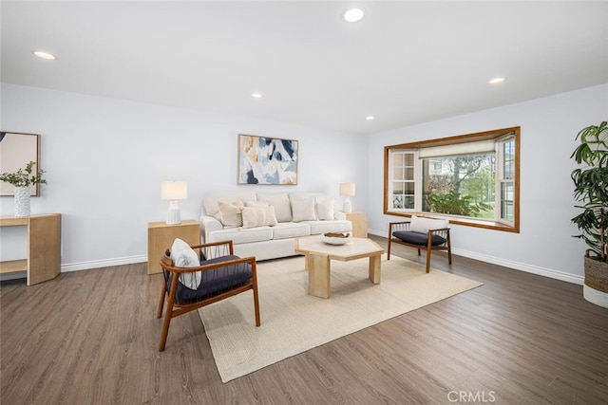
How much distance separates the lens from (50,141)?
3.35m

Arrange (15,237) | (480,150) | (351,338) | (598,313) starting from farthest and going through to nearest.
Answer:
(480,150)
(15,237)
(598,313)
(351,338)

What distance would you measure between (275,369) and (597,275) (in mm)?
3347

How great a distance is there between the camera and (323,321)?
2256 mm

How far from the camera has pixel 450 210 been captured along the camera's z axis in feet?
17.8

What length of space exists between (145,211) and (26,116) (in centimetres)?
178

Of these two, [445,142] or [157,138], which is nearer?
[157,138]

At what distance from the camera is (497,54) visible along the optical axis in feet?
7.77

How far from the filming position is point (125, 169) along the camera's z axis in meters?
3.78

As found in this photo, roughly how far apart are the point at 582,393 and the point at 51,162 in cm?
557

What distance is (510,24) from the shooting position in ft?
6.33

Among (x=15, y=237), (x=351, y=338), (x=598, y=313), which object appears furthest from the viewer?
(x=15, y=237)

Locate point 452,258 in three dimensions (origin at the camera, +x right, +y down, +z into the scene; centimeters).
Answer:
(250, 94, 427)

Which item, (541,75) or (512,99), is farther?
(512,99)

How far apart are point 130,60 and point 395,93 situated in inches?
121

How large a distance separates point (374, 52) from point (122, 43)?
225cm

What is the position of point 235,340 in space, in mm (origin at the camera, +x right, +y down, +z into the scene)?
(-532, 1064, 1963)

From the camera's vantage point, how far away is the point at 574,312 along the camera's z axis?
2.45 meters

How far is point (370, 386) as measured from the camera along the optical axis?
5.05 ft

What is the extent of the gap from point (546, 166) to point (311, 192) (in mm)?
3742

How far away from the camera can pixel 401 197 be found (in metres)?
5.93

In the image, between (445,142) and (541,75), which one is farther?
(445,142)

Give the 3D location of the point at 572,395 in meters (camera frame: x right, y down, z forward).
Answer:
(1.56, 1.13, 1.48)
